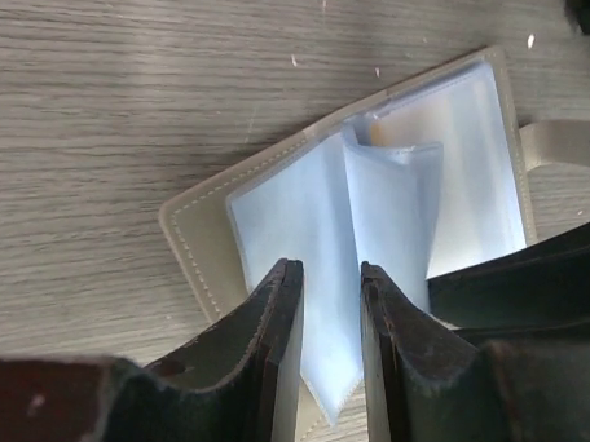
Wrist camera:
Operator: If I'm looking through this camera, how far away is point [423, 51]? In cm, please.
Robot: 19.8 cm
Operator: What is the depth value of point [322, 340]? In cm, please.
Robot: 19.3 cm
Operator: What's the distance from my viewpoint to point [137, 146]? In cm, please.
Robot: 16.9 cm
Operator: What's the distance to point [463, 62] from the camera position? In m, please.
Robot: 0.205 m
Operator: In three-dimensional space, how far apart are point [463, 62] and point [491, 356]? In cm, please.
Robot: 19.4 cm
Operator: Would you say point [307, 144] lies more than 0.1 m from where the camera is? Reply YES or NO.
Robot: YES
